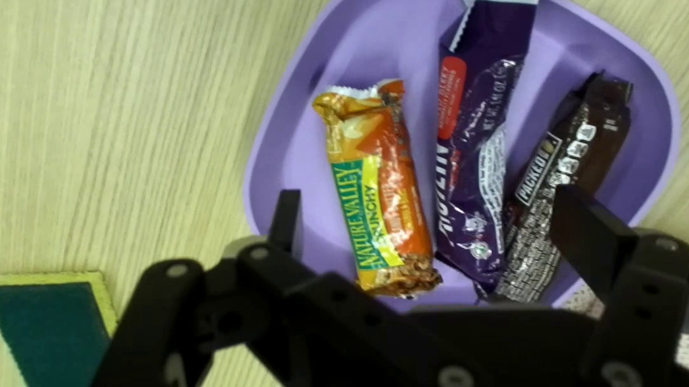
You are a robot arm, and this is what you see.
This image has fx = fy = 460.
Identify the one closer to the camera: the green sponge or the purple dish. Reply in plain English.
The purple dish is in front.
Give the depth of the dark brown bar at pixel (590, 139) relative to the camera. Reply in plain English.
I'd say 0.209 metres.
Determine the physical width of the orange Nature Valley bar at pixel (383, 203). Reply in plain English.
Close to 0.039 metres.
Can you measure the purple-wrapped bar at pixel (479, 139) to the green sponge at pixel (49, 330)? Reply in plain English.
Approximately 0.288 metres.
